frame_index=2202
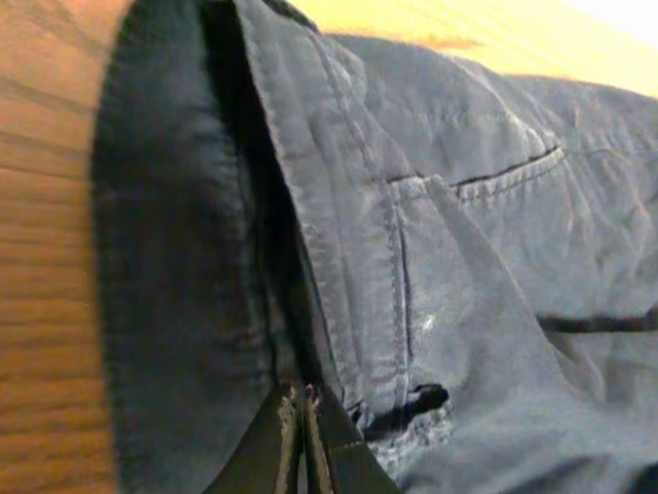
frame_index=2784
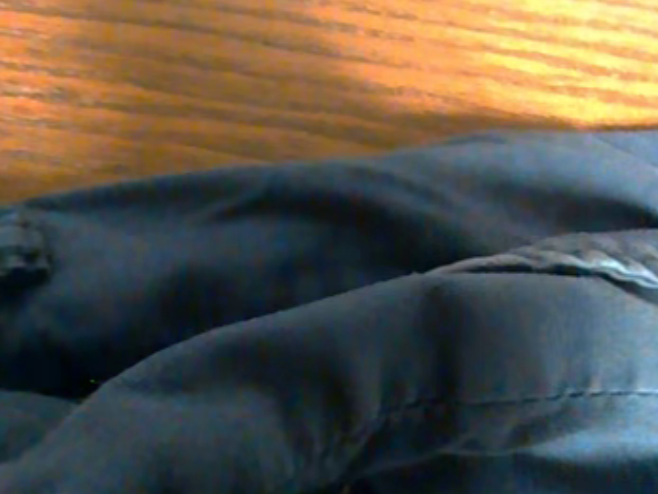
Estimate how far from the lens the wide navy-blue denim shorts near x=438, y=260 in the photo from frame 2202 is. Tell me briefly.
123 millimetres or so.
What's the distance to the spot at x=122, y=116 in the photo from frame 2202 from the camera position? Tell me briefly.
About 123 millimetres.
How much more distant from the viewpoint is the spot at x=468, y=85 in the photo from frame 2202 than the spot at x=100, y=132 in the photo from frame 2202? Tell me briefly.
50 millimetres, approximately.
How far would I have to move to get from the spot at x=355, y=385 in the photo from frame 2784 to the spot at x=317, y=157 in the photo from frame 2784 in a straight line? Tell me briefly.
Estimated: 49 millimetres.
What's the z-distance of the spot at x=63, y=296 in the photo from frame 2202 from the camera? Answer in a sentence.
It's roughly 105 millimetres from the lens.
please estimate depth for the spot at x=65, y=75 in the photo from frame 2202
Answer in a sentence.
The camera is 118 millimetres from the spot at x=65, y=75 in the photo from frame 2202.
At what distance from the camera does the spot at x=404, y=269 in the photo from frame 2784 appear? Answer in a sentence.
It's roughly 128 millimetres from the lens.
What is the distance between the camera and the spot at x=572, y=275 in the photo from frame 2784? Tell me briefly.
129 millimetres.
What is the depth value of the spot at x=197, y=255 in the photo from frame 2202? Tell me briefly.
Roughly 122 millimetres.
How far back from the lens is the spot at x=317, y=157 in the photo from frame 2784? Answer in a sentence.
Its depth is about 129 millimetres.
